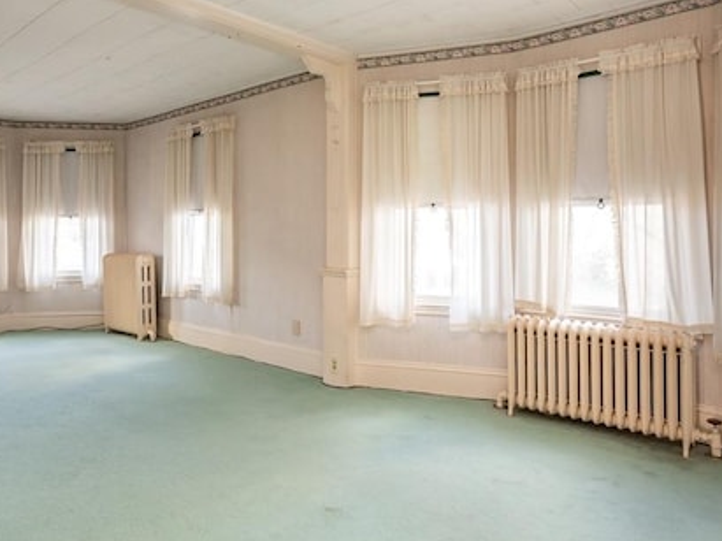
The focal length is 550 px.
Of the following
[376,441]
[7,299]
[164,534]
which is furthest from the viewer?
[7,299]

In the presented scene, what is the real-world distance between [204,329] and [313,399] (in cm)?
222

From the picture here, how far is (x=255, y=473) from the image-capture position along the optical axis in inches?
114

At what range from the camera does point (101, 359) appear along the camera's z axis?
17.3 ft

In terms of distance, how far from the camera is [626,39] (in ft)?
11.5

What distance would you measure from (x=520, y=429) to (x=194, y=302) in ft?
12.5

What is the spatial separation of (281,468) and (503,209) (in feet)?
7.43

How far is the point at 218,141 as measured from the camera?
5506 mm

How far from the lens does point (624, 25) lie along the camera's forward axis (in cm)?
349

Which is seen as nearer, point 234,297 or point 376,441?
point 376,441

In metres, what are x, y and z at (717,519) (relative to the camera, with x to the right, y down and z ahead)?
(1.54, 1.07, 2.60)

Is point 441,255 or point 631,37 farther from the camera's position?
point 441,255

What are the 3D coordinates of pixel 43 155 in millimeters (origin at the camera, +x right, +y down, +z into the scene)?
(-3980, -1439, 6546)

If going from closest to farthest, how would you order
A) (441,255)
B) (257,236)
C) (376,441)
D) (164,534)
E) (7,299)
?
(164,534), (376,441), (441,255), (257,236), (7,299)

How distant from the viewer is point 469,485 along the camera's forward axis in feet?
9.31

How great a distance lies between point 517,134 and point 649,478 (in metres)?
2.23

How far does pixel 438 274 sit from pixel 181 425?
2.13 metres

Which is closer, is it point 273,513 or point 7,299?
point 273,513

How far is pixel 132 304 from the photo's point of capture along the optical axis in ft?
20.6

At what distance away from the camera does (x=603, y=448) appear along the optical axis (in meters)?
3.34

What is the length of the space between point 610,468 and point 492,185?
6.23 ft

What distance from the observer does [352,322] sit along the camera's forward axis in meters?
4.45

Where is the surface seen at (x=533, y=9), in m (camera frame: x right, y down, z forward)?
(1.06, -1.63, 3.39)
